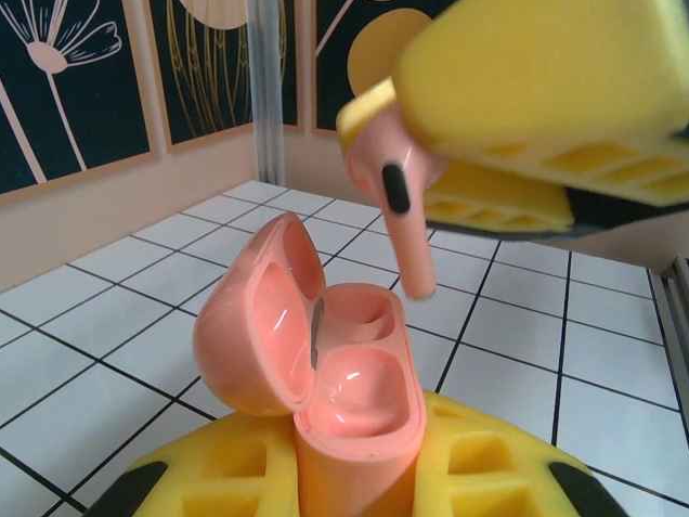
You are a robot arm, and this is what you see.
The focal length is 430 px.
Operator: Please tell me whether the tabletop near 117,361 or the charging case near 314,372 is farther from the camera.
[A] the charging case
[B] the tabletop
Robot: [B] the tabletop
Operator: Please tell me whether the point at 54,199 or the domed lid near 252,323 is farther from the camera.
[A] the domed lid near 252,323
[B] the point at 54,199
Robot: [B] the point at 54,199
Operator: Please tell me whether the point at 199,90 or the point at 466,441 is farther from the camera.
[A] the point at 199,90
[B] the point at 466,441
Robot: [A] the point at 199,90
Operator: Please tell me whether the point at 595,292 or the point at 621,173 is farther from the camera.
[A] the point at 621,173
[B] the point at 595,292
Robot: [B] the point at 595,292
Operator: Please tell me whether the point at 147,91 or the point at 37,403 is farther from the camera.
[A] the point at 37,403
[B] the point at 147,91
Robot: [B] the point at 147,91
